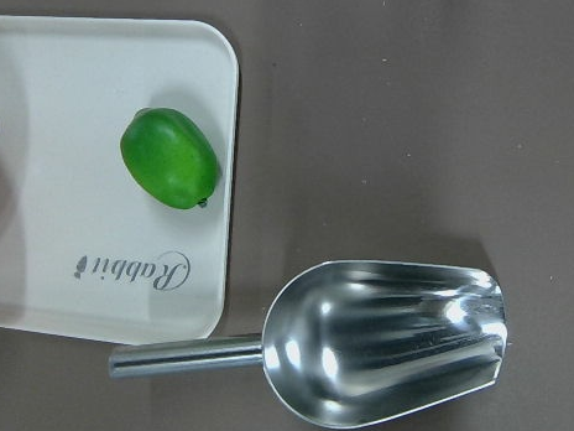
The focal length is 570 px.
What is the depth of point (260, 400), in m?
0.38
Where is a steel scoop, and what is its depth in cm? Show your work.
Pixel: (368, 341)
Edges: (149, 344), (505, 344)
Span in pixels = 505 - 149 = 356 px
Physical span ~ 21.8 cm
Depth = focal length * physical span / span in pixels = 570 * 21.8 / 356 = 34.9 cm
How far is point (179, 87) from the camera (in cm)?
39.5
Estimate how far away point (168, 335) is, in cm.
39.2
